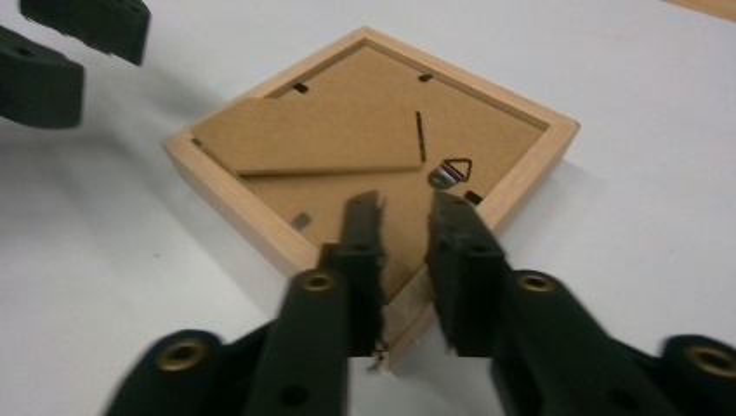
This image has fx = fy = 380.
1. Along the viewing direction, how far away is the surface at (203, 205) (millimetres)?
Depth: 167mm.
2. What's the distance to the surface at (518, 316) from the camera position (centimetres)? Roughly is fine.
Approximately 6cm.
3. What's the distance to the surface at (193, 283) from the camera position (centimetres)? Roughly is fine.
It's roughly 14cm from the lens.
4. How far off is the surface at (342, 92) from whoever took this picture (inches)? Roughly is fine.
I'd say 7in.
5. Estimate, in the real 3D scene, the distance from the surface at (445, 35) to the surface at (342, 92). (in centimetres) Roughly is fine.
12cm
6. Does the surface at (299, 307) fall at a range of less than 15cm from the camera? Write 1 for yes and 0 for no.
1
